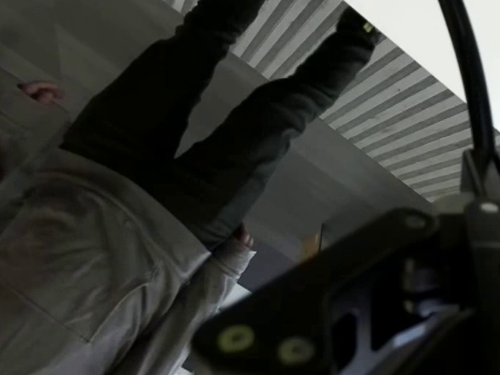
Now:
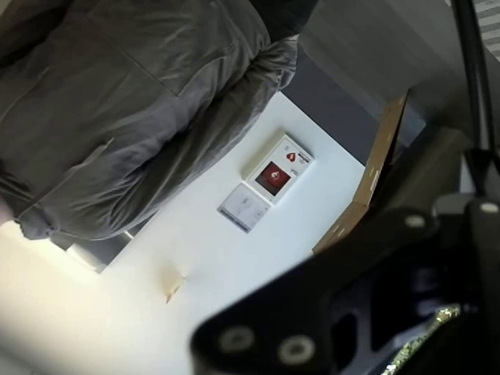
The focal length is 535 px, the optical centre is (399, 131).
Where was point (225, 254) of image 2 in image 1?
out of view
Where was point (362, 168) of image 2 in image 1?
hidden
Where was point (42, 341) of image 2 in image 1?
out of view
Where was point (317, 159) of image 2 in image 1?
hidden
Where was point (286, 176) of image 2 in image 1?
hidden
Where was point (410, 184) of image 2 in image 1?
hidden
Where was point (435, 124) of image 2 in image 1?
hidden
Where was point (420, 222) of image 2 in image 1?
on the gripper
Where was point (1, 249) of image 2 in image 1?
out of view
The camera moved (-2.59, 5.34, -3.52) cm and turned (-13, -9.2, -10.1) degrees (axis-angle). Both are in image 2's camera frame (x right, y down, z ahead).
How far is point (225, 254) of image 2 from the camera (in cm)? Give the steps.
Match in image 1: out of view, so can't triangulate
Depth by eye ≈ 485.2 cm
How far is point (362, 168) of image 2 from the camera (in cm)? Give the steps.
Match in image 1: hidden, so can't triangulate
Depth by eye ≈ 516.1 cm
